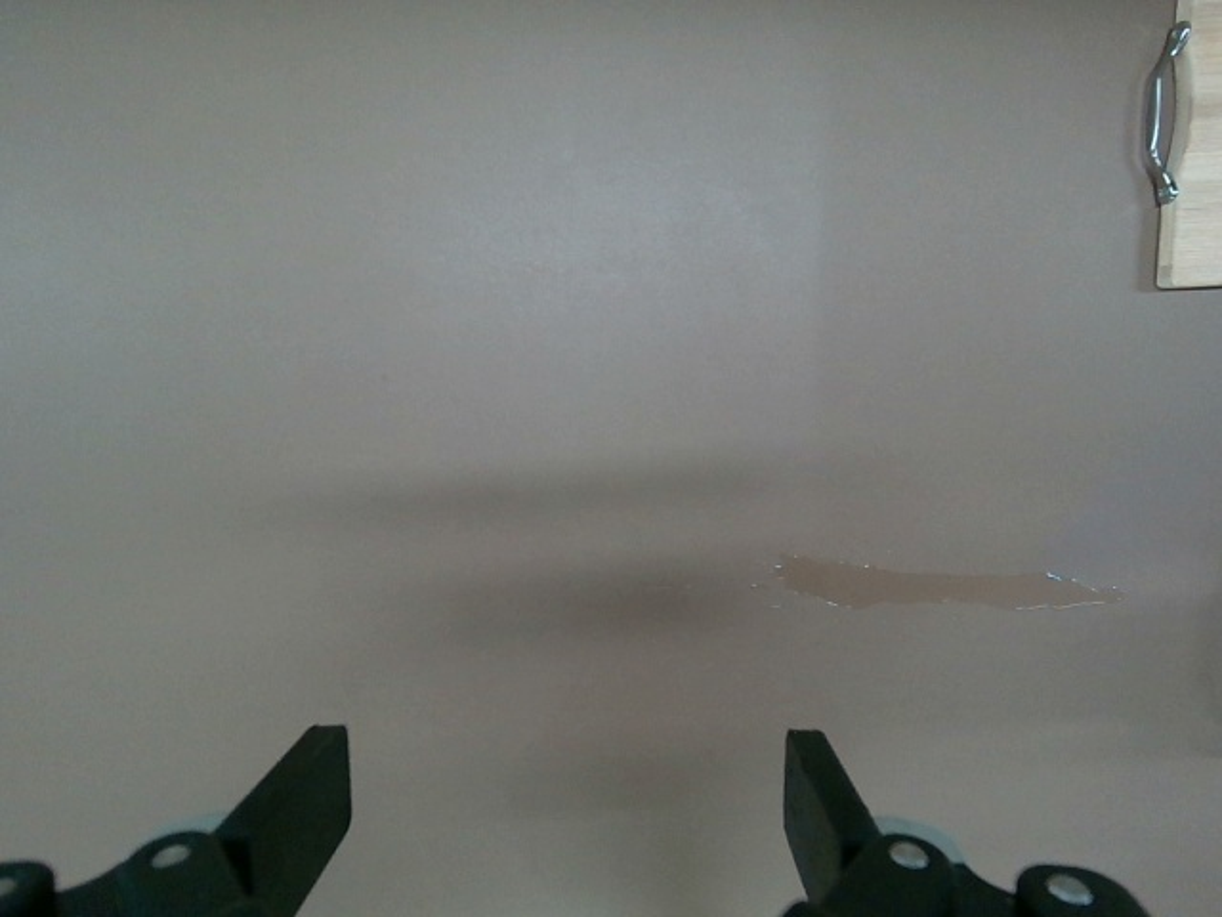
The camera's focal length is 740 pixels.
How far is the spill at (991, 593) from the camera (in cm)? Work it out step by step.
Actual size ≈ 27.2 cm
Edges: (781, 579), (1114, 602)
Size in the image = sqrt((1114 - 781)^2 + (602 - 579)^2) = 334 px
Depth = focal length * actual size / size in the image = 740 * 27.2 / 334 = 60.3 cm
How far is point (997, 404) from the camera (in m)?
0.556
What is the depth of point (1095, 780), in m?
0.616
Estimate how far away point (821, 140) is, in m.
0.519
